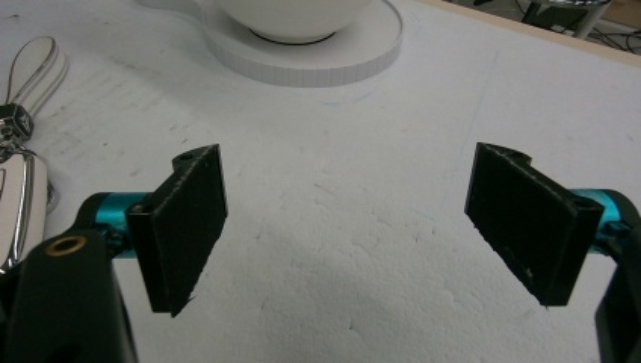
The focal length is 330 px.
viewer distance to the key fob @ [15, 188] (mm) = 143
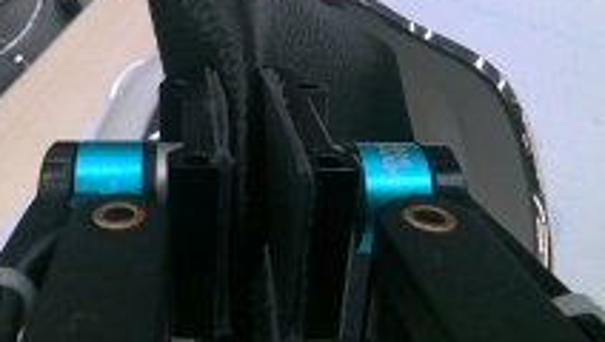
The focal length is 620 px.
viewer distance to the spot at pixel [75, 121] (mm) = 314
